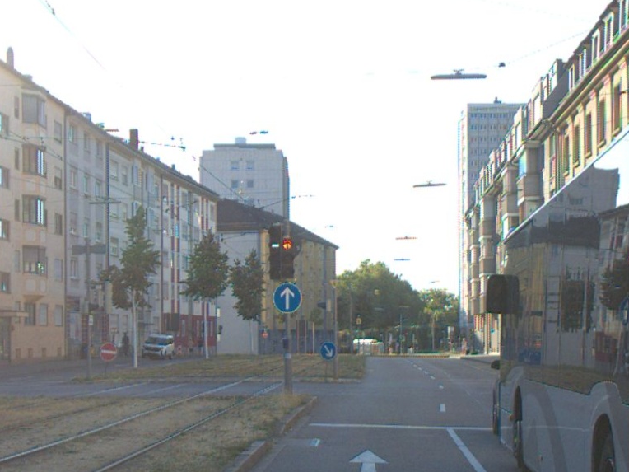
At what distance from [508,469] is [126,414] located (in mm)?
11699

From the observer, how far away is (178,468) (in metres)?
14.3

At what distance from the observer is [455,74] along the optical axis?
126 feet

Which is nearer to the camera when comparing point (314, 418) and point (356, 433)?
point (356, 433)

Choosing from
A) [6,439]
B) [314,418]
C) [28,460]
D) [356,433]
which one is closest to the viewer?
[28,460]

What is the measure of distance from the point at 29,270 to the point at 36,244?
1.52 meters

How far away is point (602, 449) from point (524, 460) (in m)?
5.55

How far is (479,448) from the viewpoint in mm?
19030

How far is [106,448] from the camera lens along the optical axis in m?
18.2

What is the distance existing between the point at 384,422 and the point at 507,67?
16.6m

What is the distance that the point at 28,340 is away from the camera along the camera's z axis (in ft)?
252

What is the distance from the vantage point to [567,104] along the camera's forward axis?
198 feet

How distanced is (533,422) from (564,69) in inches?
2128

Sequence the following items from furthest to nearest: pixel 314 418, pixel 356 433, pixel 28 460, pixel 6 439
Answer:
pixel 314 418 → pixel 356 433 → pixel 6 439 → pixel 28 460

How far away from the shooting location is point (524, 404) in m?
14.4

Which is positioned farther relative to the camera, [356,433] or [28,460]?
[356,433]

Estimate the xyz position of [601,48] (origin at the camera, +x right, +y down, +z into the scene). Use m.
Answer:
(12.18, -7.55, 57.20)

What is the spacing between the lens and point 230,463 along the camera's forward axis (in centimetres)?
1464

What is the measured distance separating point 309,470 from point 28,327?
63762mm

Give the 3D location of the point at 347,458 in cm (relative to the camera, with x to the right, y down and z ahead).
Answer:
(42, 275, 1710)

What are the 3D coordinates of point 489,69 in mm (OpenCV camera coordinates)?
(4960, -4496, 38229)

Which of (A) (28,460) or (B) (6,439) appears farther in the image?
(B) (6,439)

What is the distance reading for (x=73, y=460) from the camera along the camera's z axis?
16301mm
